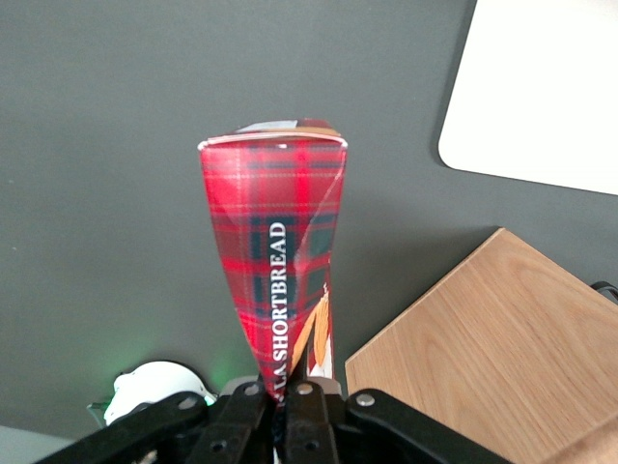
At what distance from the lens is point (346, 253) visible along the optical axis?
59.6cm

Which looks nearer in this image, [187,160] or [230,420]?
[230,420]

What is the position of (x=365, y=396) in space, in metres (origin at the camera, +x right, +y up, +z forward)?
(0.016, -0.047, 0.109)

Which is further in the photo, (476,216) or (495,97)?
(476,216)

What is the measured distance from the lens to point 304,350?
0.13 m

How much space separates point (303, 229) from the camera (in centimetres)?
10.9

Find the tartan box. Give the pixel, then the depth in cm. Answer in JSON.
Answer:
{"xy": [278, 261], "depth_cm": 11.1}

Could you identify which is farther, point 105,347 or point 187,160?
point 105,347

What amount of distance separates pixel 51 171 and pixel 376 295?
1.751 feet

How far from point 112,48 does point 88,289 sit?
0.38 metres

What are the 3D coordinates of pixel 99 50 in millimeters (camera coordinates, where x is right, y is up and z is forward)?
(-278, 245, 489)

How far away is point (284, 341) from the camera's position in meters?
0.12

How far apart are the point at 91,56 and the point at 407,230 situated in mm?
504

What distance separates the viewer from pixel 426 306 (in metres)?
0.59

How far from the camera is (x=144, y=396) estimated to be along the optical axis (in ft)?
2.05

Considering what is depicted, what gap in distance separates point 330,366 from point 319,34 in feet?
1.43

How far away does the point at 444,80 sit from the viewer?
501mm

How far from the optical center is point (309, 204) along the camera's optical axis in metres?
0.11
